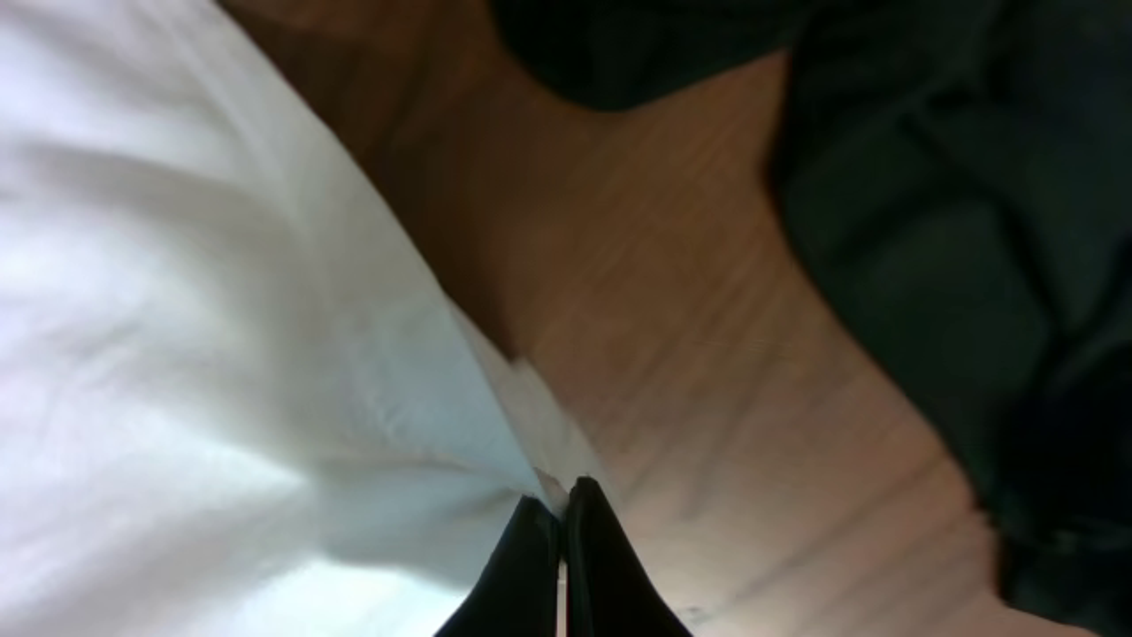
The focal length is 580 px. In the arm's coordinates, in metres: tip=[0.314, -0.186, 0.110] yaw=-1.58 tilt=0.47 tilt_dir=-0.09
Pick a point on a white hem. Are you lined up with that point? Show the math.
White hem: pixel (513, 425)
Going straight down, the gripper lands at: (548, 420)
Error right in the image: about -0.013 m
Error up in the image: about -0.002 m
Image right, in the arm's axes = (cos(yaw), sin(yaw)) = (cos(-1.58), sin(-1.58)) = (-0.009, -1.000)
Image up, in the arm's axes = (-sin(yaw), cos(yaw)) = (1.000, -0.009)
Move = error right * image right + error up * image up = -0.013 * (-0.009, -1.000) + (-0.002) * (1.000, -0.009) = (-0.002, 0.013) m
Goal = tip + move = (0.314, -0.186) + (-0.002, 0.013) = (0.312, -0.173) m
Distance to move = sqrt((-0.002)^2 + 0.013^2) = 0.013 m
Lined up (within 0.02 m)? 0.013 < 0.02, so yes
